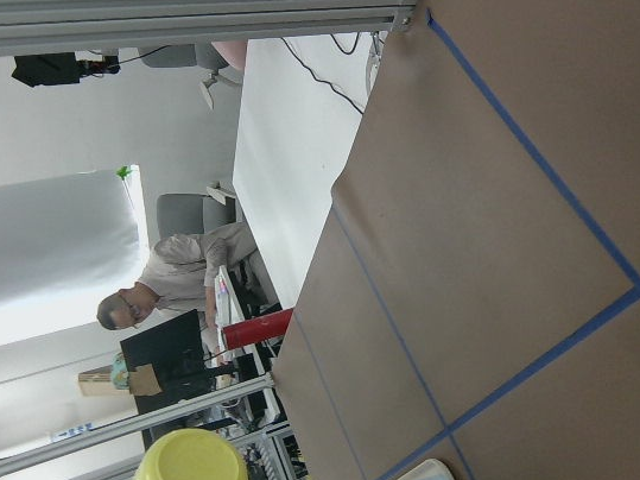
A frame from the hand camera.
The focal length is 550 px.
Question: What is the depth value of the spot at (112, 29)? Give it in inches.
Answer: 19.2

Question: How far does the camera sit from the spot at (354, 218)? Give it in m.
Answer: 0.996

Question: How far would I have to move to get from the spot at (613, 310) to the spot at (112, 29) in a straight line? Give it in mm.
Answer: 513

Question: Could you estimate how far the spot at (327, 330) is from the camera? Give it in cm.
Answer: 128.1

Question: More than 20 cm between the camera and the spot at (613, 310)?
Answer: Yes

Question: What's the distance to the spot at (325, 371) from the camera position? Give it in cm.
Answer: 123.3

